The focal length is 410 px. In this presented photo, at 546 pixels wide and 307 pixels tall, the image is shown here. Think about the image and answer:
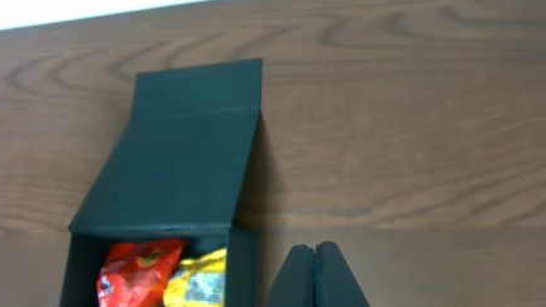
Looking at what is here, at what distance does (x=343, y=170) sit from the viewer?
1.656 ft

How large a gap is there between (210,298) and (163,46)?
15.16 inches

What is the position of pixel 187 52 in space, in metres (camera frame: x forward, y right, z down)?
(0.626, -0.128, -0.153)

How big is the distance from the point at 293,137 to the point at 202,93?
0.155 meters

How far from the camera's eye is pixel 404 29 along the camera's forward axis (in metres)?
0.532

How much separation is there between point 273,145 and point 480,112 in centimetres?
26.0

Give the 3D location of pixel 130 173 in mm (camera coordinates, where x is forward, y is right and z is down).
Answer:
(539, -178, 24)

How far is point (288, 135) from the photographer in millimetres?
540

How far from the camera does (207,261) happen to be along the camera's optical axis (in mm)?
475

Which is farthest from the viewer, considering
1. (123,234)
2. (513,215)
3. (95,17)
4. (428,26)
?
(95,17)

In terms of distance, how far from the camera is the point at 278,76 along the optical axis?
568mm

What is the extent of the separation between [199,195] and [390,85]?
27.2 cm

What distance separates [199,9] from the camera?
64.3cm

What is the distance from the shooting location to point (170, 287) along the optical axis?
0.479 m

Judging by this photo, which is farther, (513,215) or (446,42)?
(446,42)

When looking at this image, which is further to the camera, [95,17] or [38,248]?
[95,17]

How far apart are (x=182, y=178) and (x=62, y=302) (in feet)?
0.599

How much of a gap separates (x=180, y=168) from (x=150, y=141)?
8.0 cm

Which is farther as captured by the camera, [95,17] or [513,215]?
[95,17]

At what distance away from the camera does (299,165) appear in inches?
20.61

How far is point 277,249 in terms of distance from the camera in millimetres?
503

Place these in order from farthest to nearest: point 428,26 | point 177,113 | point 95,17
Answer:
point 95,17 → point 177,113 → point 428,26

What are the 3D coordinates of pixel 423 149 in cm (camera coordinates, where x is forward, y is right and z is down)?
(48.2, 18.1, -0.5)
